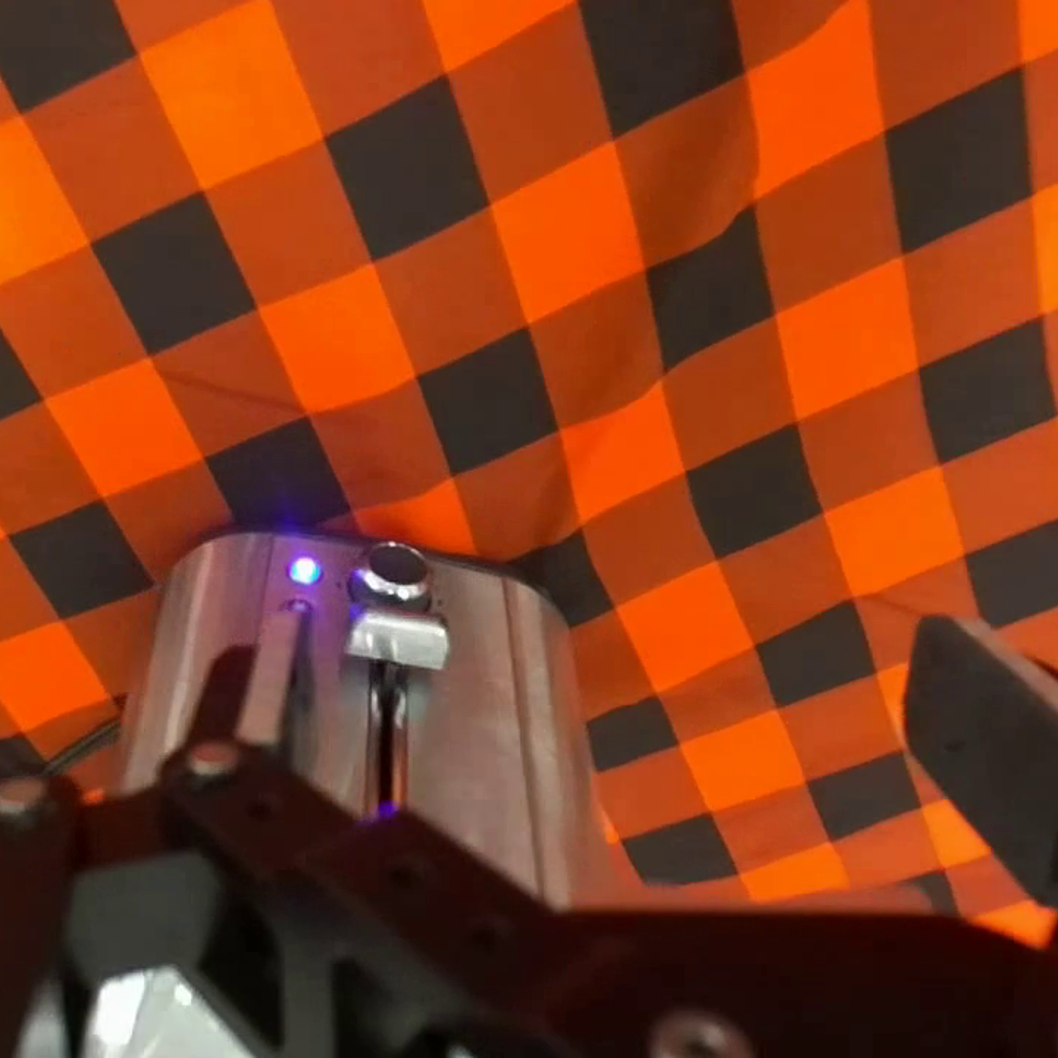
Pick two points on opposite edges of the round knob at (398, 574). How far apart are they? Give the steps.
Physical span ≈ 2.3 cm
Opposite edges: (354, 570), (429, 578)
Span in pixels = √((429 - 354)² + (578 - 570)²) = 75 px
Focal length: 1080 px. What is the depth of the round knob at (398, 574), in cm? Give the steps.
Distance = focal length × physical span / span in pixels = 1080 × 2.3 / 75 = 33.1 cm
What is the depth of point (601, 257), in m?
0.332
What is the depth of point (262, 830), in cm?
10.5
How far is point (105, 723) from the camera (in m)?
0.423
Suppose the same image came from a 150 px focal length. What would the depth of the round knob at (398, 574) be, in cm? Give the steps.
Distance = focal length × physical span / span in pixels = 150 × 2.3 / 75 = 4.6 cm
